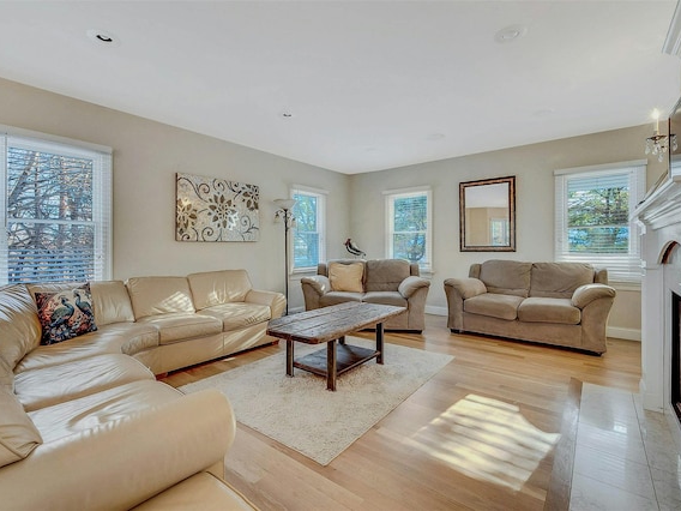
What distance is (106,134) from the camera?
325 cm

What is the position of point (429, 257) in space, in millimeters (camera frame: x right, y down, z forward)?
(1466, 31, 5573)

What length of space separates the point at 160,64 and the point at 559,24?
2.75m

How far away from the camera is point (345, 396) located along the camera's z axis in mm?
2494

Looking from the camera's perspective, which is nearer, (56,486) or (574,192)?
(56,486)

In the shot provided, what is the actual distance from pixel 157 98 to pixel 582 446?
4148 millimetres

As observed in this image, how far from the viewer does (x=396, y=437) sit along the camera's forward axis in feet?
6.56

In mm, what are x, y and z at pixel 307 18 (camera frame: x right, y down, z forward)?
(-202, -1432, 2023)

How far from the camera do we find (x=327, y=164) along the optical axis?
5.70m

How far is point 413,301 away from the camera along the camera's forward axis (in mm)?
4259

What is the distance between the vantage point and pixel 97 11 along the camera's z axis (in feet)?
6.33

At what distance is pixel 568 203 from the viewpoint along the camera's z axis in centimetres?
442

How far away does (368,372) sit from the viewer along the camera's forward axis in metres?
2.97

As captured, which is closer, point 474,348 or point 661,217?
point 661,217

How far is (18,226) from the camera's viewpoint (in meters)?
2.75

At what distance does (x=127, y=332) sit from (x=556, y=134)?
16.9ft

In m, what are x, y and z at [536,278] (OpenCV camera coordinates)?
(2.44, 0.29, 4.26)

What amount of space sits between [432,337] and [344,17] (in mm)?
3405

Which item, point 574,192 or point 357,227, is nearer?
point 574,192

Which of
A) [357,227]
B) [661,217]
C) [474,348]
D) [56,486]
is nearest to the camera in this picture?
[56,486]

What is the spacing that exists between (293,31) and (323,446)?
254 centimetres

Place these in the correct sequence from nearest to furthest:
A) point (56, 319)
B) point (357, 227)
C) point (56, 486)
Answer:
1. point (56, 486)
2. point (56, 319)
3. point (357, 227)

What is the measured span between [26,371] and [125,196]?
2.05 m
